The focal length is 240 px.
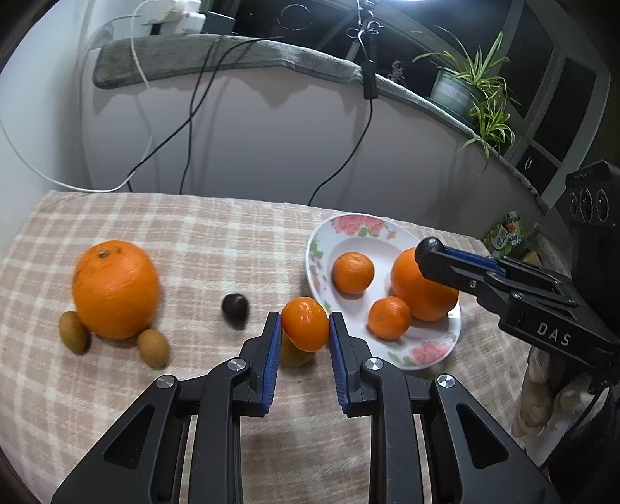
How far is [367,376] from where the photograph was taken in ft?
0.241

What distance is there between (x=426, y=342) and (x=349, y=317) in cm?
7.8

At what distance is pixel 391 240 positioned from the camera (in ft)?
0.895

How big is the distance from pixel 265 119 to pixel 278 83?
65mm

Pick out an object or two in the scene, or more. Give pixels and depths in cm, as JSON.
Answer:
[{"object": "floral plate", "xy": [348, 227], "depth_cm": 25.7}, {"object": "dark fruit", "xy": [235, 306], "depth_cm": 16.5}, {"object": "small orange fruit", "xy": [304, 323], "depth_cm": 11.1}, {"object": "potted plant", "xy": [465, 85], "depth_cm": 34.2}, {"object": "checked tablecloth", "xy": [193, 232], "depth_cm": 22.1}]

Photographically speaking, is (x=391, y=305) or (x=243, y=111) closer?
(x=391, y=305)

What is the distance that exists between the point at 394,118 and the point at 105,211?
472 mm

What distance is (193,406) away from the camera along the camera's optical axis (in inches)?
2.50

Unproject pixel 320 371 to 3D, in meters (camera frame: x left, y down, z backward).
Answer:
(-0.011, 0.089, -0.170)

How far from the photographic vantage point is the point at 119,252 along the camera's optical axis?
12.6cm

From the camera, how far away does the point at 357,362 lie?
8.1 cm

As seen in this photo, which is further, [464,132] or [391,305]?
[464,132]

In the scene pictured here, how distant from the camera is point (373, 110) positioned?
0.349m

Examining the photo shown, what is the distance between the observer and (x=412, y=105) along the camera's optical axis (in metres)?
0.336

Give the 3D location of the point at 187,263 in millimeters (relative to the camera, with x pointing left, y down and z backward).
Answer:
(107, 5, -197)

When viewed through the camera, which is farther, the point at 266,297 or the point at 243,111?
the point at 243,111

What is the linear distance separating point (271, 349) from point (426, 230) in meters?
0.368

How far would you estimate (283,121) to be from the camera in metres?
0.345
